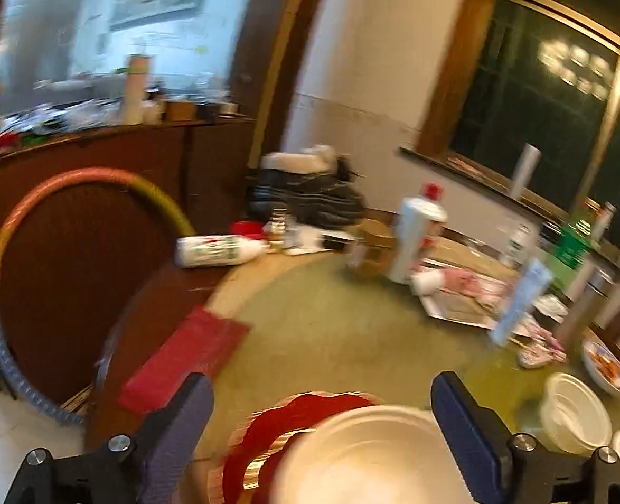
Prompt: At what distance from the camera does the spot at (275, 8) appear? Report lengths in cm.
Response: 127.5 cm

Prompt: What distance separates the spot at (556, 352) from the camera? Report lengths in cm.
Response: 47.3 cm

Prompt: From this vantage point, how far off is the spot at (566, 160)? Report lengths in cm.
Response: 134.3 cm

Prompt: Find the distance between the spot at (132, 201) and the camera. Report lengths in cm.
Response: 103.7 cm

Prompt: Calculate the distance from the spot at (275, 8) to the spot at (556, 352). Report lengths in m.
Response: 1.739 m

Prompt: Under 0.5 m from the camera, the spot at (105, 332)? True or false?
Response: false

